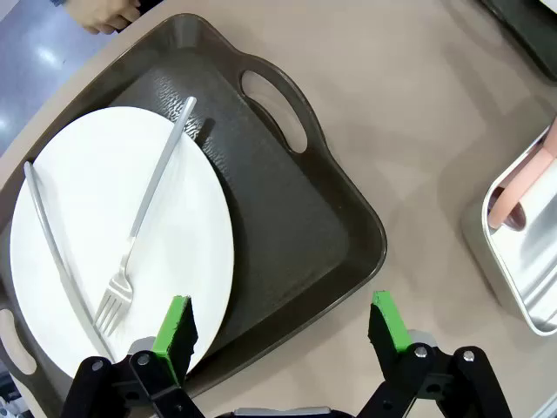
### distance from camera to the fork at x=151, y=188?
roughly 24.6cm

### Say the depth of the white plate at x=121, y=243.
roughly 26.0cm

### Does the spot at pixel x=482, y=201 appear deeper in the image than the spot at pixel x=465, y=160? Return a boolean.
false

